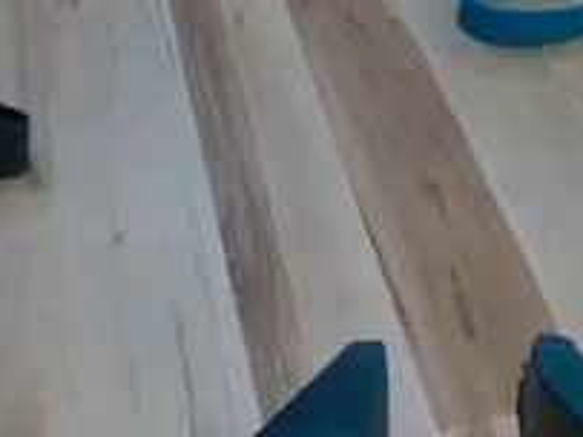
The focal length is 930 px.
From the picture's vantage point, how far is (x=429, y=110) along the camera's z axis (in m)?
0.326

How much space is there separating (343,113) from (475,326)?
0.321 ft

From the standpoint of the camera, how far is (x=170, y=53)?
1.152 ft

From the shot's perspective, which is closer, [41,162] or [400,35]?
[41,162]

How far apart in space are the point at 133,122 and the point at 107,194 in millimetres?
34

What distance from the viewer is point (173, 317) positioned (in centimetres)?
27.0

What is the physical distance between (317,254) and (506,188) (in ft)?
0.220

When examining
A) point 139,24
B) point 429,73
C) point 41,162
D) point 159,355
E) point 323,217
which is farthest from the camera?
point 139,24

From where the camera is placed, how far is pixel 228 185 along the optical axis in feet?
0.998

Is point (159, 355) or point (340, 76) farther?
point (340, 76)

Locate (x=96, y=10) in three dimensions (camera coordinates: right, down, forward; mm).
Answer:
(-75, -81, 370)

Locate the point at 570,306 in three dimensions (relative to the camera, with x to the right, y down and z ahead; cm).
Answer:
(8.2, 2.6, 26.7)

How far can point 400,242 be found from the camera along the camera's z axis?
0.936 ft

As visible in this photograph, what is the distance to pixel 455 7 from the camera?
366 mm

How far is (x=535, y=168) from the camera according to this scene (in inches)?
11.97

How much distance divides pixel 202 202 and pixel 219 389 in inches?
2.73

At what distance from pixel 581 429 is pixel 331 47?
285mm

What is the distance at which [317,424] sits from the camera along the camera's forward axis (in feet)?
0.262

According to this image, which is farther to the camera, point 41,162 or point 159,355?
point 41,162

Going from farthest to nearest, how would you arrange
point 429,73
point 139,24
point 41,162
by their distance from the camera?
point 139,24, point 429,73, point 41,162

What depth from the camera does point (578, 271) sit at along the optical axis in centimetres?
27.5

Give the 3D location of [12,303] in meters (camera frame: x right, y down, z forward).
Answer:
(-0.079, 0.024, 0.276)

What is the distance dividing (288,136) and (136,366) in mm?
99
